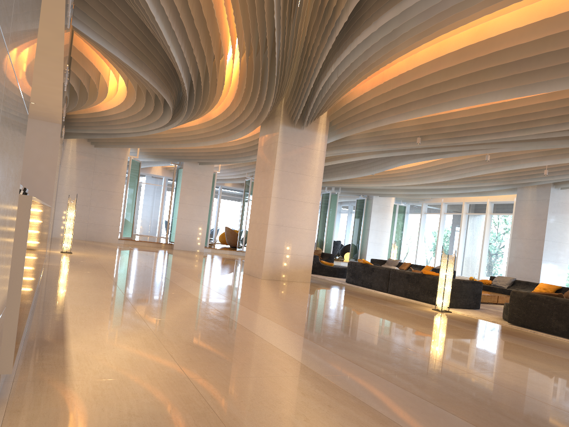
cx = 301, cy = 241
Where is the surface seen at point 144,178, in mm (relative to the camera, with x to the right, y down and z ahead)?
(-8446, -3391, 26447)

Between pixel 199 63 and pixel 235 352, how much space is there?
5896 mm

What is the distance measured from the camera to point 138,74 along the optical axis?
29.2 ft

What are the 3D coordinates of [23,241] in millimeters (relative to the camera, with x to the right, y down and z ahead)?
(-1388, -5, 2461)

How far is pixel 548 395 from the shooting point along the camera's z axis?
3.91 metres

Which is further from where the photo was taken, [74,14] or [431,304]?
[431,304]

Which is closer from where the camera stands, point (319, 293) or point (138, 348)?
point (138, 348)

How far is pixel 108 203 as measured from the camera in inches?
741

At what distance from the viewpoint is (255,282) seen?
33.8ft

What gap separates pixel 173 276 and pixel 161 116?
18.0 ft

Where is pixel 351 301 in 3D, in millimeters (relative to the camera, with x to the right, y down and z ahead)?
(902, 1068, 8914)

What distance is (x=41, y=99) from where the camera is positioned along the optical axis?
7334 mm

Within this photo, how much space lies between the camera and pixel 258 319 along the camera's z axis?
227 inches

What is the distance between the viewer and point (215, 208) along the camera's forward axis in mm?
28257

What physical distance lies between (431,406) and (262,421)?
1.24 m

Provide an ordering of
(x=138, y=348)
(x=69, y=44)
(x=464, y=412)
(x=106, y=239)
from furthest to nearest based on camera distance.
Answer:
(x=106, y=239) > (x=69, y=44) > (x=138, y=348) > (x=464, y=412)

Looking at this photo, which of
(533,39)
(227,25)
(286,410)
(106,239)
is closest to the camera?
(286,410)

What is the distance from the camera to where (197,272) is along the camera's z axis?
1086 cm

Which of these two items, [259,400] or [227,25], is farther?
[227,25]

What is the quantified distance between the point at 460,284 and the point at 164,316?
6300 mm

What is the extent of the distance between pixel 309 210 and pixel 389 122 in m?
2.85

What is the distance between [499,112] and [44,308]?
840 cm

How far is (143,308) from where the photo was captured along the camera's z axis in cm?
560
